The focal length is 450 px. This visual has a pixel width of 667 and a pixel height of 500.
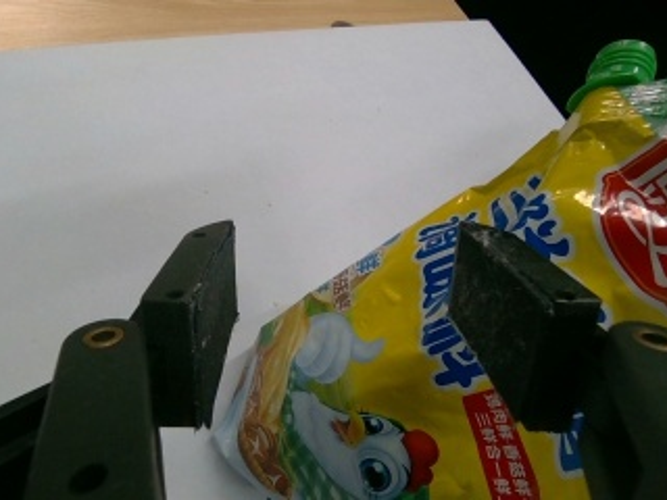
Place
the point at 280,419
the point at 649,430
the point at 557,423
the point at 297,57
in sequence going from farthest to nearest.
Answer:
the point at 297,57 → the point at 280,419 → the point at 557,423 → the point at 649,430

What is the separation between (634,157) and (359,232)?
7.71 inches

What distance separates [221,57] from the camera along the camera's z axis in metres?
0.308

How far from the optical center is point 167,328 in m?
0.072

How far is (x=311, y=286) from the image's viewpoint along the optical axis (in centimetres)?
26.4

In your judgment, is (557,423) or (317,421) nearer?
(557,423)

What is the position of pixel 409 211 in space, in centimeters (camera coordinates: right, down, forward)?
(5.5, -2.8, 33.8)

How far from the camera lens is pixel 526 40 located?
72.1 centimetres

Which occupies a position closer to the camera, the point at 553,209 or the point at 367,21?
the point at 553,209

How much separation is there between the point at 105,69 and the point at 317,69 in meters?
0.163

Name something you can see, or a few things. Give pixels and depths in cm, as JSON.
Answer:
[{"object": "pouch", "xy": [486, 209], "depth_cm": 13.6}, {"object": "green cap", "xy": [620, 63], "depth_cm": 13.4}]

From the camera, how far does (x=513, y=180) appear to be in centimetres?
13.9

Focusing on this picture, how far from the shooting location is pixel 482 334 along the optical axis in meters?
0.090

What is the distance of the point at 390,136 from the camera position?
367 millimetres

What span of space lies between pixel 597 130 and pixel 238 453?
0.167 metres

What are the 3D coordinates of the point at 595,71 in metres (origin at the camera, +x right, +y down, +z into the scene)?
(0.077, -0.052, 0.138)

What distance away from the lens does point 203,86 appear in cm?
28.7

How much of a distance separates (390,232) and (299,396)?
183 mm
